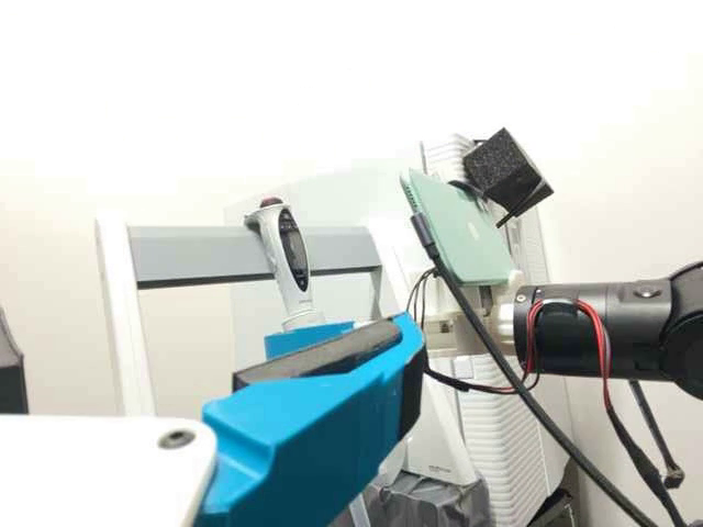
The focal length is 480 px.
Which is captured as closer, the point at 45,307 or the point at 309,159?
the point at 45,307

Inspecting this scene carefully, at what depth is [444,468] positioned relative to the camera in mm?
465

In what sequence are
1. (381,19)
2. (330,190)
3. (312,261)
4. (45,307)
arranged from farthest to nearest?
(381,19) → (45,307) → (330,190) → (312,261)

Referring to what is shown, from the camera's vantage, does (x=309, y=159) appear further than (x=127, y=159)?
Yes

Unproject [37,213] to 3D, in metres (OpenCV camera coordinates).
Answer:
(-0.501, -0.081, 0.775)

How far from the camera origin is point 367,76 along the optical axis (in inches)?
38.77

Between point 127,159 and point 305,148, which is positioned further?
point 305,148

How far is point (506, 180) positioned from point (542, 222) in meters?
0.296

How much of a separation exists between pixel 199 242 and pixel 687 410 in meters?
0.669

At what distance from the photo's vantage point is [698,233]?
25.53 inches

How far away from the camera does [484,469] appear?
49.9 cm

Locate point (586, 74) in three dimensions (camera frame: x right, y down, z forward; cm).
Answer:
(35.3, -28.7, 73.0)

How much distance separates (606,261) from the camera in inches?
28.25

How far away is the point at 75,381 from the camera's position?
2.508 feet

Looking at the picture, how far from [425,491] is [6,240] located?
0.711 meters

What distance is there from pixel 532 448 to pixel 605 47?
57.9cm

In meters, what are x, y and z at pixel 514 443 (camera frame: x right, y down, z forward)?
(0.177, 0.195, 0.524)

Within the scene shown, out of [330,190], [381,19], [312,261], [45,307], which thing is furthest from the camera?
[381,19]

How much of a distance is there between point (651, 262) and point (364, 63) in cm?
64.8

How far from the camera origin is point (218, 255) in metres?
0.416

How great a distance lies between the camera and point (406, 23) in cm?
92.1

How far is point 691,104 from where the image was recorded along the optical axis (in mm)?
648

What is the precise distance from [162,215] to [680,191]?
829mm
